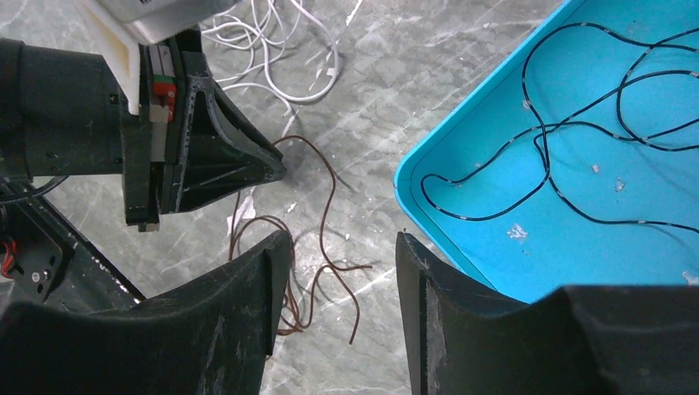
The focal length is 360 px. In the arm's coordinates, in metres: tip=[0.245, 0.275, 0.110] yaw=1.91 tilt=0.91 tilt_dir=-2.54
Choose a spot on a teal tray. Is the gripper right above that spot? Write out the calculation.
Teal tray: pixel (627, 181)
Spot straight below the gripper: (395, 222)
Offset right in the image ≈ 0.133 m
Offset up in the image ≈ 0.026 m
Image right, in the arm's axes = (cos(yaw), sin(yaw)) = (cos(1.91), sin(1.91)) = (-0.333, 0.943)
Image up, in the arm's axes = (-sin(yaw), cos(yaw)) = (-0.943, -0.333)
Move = offset right · image right + offset up · image up = 0.133 · (-0.333, 0.943) + 0.026 · (-0.943, -0.333) = (-0.069, 0.117) m
New position = tip + move = (0.245, 0.275) + (-0.069, 0.117) = (0.176, 0.392) m
Length of the move = √((-0.069)² + 0.117²) = 0.136 m
Lined up (within 0.02 m)? 0.136 ≥ 0.02, so no
